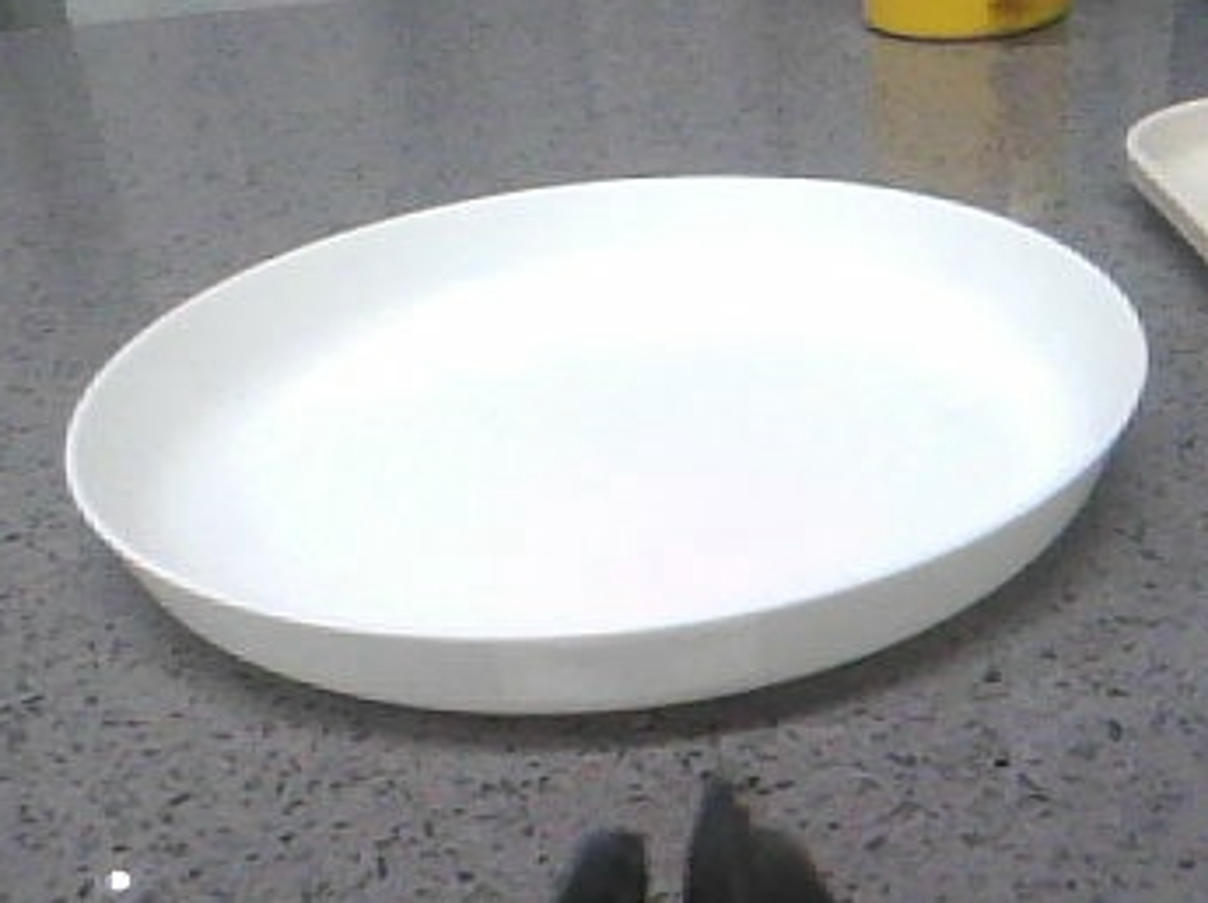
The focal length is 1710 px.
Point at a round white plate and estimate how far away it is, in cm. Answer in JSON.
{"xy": [611, 435], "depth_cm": 32.0}
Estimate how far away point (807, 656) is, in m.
0.238
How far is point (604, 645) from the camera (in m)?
0.226
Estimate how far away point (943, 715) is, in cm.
23.5
